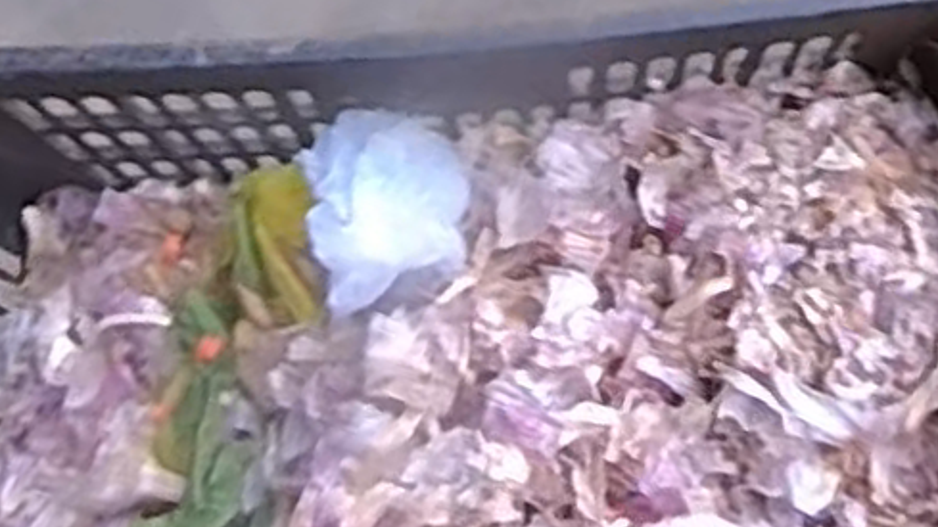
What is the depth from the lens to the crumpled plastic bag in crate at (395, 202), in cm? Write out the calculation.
Edge pixels: (357, 111), (357, 314)
True size parallel to the image plane ≈ 8.9 cm
Size in pixels = 314 − 111 = 203 px
Focal length ≈ 1260 px
Distance = focal length × true size / size in pixels = 1260 × 8.9 / 203 = 55.2 cm
